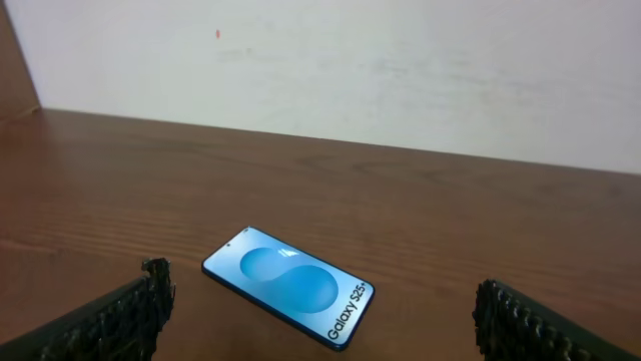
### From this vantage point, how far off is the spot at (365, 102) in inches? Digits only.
22.9

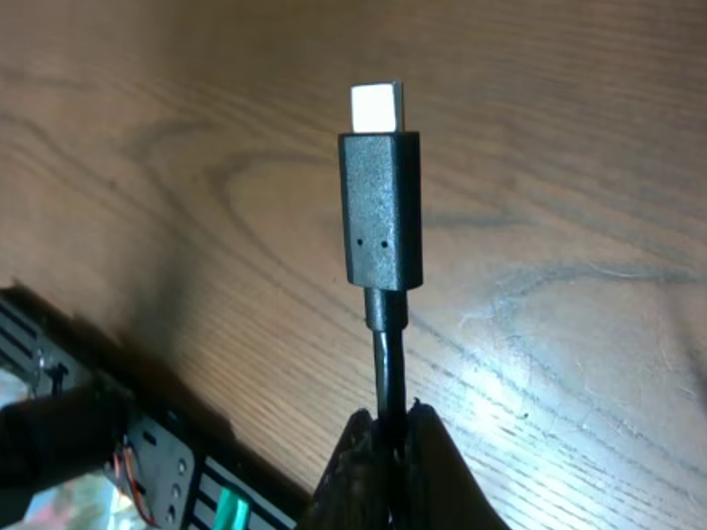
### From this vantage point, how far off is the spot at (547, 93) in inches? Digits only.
9.4

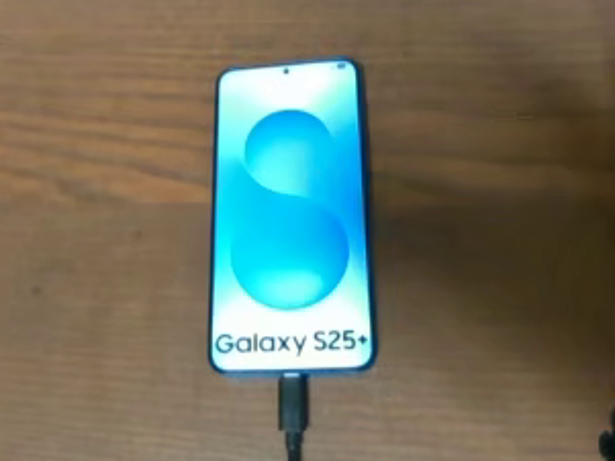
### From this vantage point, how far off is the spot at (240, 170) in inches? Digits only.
12.7

